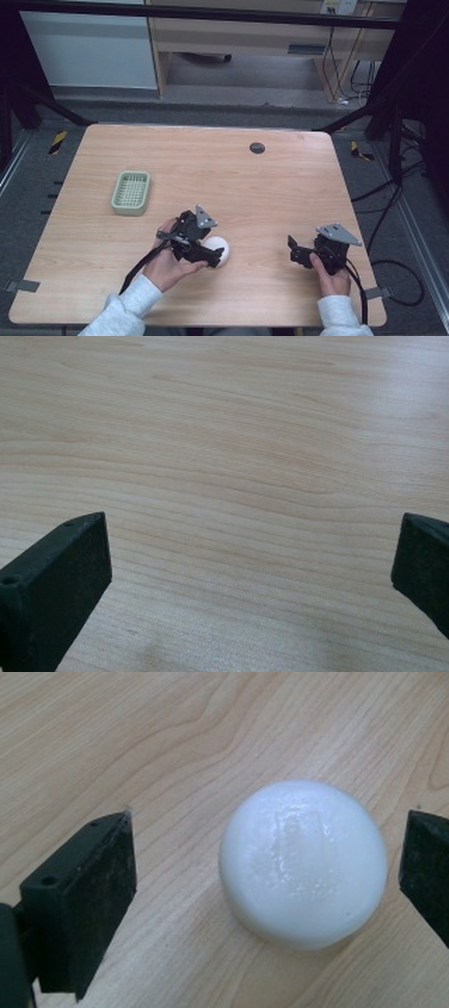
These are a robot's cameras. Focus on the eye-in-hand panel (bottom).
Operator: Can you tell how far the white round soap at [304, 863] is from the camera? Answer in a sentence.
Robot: The white round soap at [304, 863] lies at roughly 12.9 centimeters from the camera.
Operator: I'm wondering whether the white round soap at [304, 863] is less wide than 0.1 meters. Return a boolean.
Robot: true
